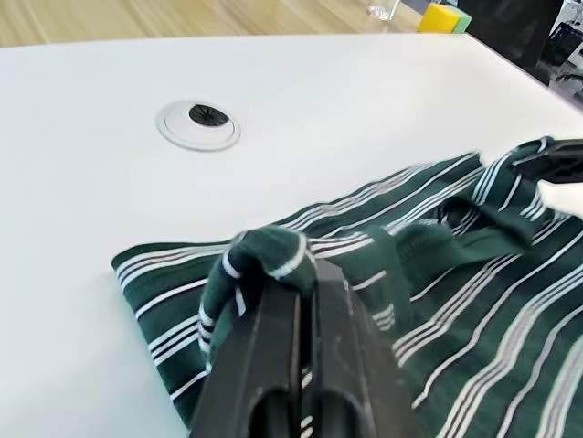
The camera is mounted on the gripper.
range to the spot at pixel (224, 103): 9.9 in
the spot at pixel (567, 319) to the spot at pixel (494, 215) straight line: 3.3 in
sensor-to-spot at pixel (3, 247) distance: 5.5 in
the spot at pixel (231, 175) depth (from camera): 8.1 in
